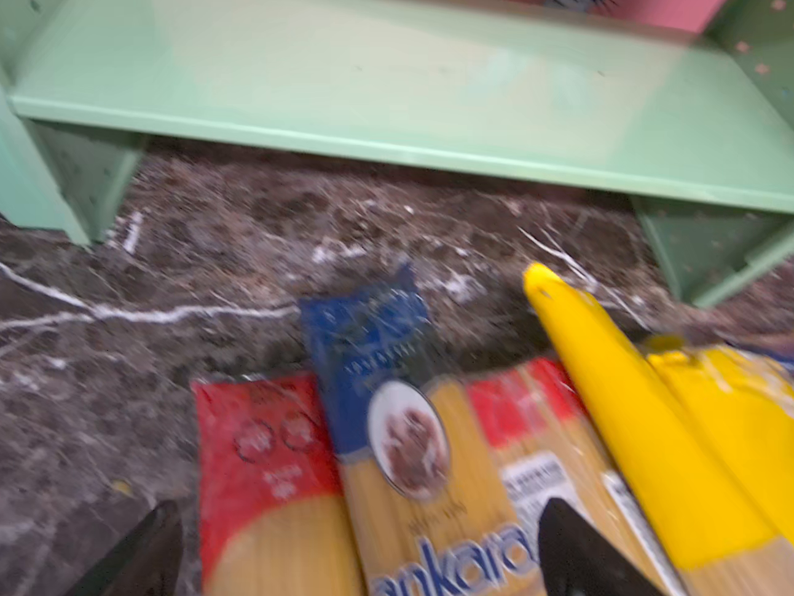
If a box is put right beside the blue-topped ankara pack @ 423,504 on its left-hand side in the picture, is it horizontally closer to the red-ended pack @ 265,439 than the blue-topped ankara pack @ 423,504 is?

Yes

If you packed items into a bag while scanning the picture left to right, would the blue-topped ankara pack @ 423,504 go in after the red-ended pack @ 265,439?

Yes

